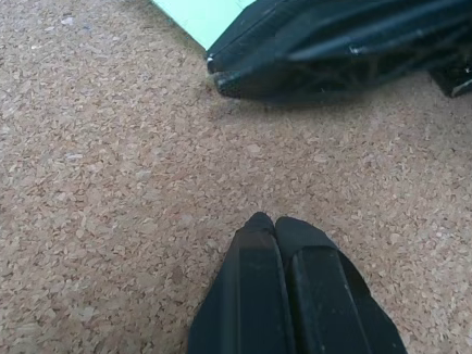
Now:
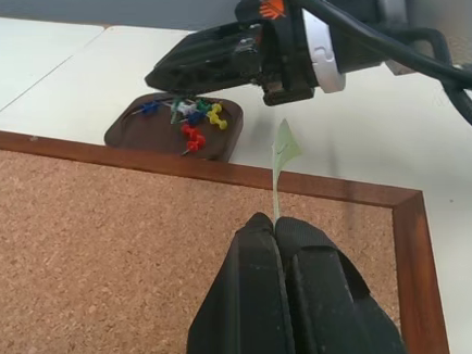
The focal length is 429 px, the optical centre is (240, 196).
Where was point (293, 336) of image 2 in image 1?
on the gripper
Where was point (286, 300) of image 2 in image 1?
on the gripper
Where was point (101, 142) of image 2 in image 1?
out of view
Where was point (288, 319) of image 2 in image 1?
on the gripper
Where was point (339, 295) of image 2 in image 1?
on the gripper
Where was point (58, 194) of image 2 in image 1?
out of view
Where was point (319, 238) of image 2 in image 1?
on the gripper
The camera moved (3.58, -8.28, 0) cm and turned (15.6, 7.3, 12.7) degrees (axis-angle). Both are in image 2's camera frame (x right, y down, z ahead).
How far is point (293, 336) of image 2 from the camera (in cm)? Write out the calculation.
In image 1: it moves with the camera, so can't triangulate
Depth ≈ 6.1 cm
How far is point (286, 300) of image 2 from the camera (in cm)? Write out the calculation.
In image 1: it moves with the camera, so can't triangulate
Depth ≈ 6.5 cm
